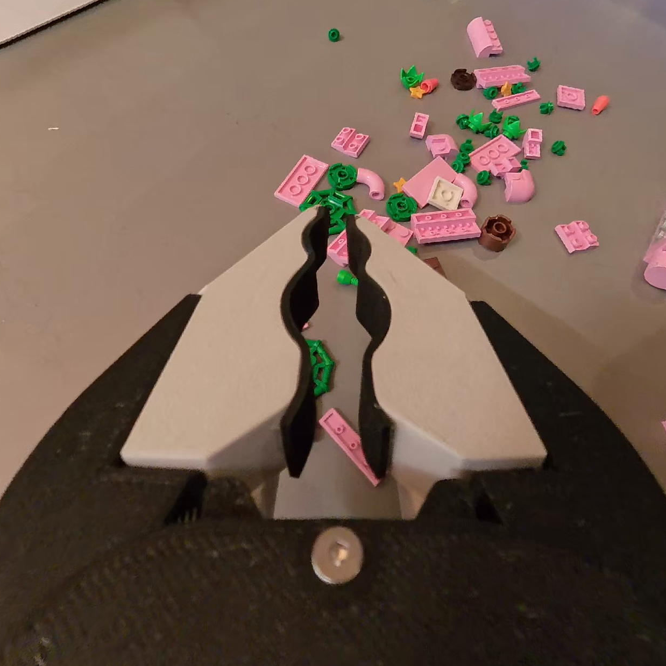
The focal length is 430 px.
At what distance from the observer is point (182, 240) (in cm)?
21.0

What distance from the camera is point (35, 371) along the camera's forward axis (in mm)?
188

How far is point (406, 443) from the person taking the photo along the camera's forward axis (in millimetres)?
73

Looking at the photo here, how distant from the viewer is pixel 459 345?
85mm

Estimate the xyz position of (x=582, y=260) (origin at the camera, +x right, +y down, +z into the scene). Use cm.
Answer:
(12.8, -3.9, 21.3)

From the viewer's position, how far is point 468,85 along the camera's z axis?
0.249 m

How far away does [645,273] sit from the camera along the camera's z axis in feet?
0.672

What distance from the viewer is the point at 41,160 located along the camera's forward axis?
0.733ft

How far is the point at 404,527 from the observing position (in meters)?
0.058

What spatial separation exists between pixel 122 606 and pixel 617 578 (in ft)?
0.185

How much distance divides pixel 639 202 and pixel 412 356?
227 mm

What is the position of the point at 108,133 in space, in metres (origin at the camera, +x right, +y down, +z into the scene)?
(-0.125, -0.114, 0.232)

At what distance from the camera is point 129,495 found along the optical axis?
65 millimetres

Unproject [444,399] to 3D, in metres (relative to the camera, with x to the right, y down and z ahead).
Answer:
(0.019, 0.010, 0.076)
